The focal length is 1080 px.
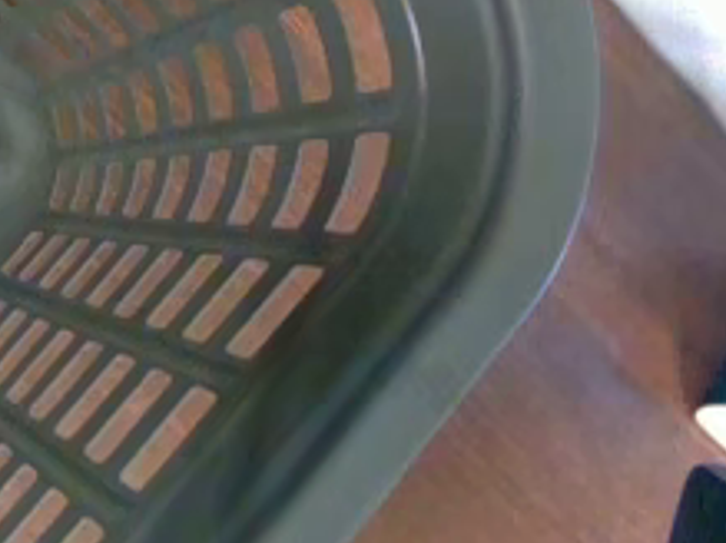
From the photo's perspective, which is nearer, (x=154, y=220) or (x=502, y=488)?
(x=154, y=220)

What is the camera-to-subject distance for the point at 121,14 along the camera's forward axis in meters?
0.329

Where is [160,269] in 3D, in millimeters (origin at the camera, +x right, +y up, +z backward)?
(-58, 0, -306)

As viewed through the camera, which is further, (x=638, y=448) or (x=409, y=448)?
(x=638, y=448)

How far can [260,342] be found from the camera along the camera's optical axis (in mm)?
244

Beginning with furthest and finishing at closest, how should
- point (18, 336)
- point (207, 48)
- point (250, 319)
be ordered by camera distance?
point (18, 336)
point (207, 48)
point (250, 319)

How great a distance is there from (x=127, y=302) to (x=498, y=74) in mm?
135

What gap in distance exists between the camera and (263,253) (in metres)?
0.269

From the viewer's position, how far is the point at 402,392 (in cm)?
20.9

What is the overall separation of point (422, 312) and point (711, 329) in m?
0.469

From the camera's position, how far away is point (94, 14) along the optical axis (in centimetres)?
34.0

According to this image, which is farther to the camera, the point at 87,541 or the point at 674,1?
the point at 674,1

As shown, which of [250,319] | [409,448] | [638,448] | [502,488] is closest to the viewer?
[409,448]

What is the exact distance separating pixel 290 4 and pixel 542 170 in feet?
0.268

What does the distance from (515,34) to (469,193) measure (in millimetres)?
33

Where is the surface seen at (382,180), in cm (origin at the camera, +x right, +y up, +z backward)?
(0.4, 2.0, -24.3)

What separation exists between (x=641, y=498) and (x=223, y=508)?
1.513ft

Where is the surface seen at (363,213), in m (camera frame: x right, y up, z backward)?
(-0.001, 0.013, -0.245)

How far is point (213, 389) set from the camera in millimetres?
241

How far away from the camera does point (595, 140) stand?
22.7cm

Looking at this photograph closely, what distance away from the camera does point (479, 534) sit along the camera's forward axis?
1.876 ft

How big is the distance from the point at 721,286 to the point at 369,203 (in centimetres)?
45.2

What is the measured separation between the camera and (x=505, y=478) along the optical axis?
22.82 inches
